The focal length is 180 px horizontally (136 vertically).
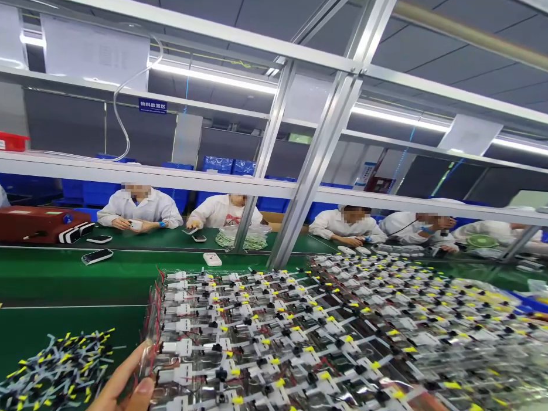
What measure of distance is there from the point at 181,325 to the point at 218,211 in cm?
100.6

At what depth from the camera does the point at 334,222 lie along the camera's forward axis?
1831mm

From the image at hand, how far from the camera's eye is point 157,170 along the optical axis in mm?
361

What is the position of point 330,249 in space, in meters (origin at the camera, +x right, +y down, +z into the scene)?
(0.369, 0.405, 1.448)

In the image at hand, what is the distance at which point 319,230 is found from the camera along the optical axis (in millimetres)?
1633

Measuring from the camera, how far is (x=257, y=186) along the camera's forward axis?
0.523 m

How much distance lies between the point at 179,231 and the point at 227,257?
41.6cm

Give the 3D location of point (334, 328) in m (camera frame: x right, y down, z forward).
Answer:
(0.086, 0.244, 0.307)

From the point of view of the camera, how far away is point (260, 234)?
108.8 cm

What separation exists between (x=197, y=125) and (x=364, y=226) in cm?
433.1

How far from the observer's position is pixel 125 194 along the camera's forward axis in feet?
3.166

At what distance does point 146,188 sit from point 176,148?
13.040ft

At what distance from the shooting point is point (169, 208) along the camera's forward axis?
1.072 metres

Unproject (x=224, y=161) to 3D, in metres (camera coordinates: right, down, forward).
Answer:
(-0.901, -1.069, 3.292)

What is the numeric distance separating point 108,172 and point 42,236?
2.086 ft

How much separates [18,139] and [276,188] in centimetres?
79.6

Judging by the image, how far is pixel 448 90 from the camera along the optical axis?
1.587 ft

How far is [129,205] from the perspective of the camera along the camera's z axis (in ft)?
3.228
